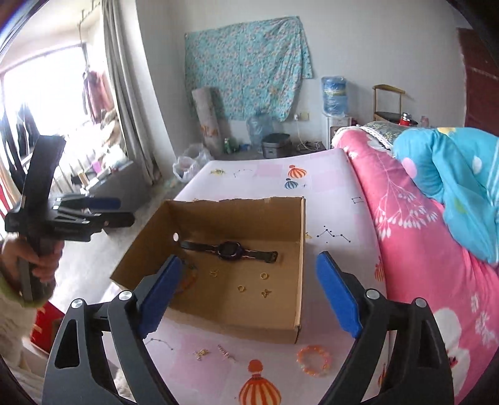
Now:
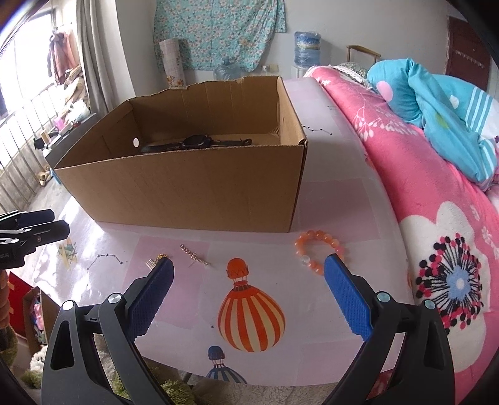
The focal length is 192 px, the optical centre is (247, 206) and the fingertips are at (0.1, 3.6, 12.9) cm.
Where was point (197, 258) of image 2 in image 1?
[229, 356]
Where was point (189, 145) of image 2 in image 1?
[223, 254]
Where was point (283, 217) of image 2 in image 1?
[290, 333]
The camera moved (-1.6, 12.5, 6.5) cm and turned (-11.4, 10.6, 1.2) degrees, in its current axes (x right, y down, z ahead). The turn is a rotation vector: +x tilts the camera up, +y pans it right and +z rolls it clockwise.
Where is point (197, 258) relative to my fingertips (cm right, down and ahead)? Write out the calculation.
Match in image 1: (229, 356)
Lens distortion: too large to triangulate
Depth ≈ 18.9 cm
Right of the camera ≈ -5.2 cm
Down from the camera ≈ 5.4 cm
From the fingertips = (right, down, depth) − fingertips = (-5.2, 5.4, 18.9) − (0.1, 3.6, 12.9) = (-5.3, 1.8, 6.0) cm
Between the fingers? no
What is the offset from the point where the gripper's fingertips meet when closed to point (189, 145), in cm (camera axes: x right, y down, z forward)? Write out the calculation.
Match in image 1: (223, 254)
Lens distortion: too large to triangulate
Depth ≈ 30.2 cm
Right of the camera ≈ -9.9 cm
Down from the camera ≈ -10.3 cm
From the fingertips = (right, down, depth) − fingertips = (-9.9, -10.3, 30.2) − (0.1, 3.6, 12.9) = (-10.0, -13.9, 17.3) cm
Between the fingers? no
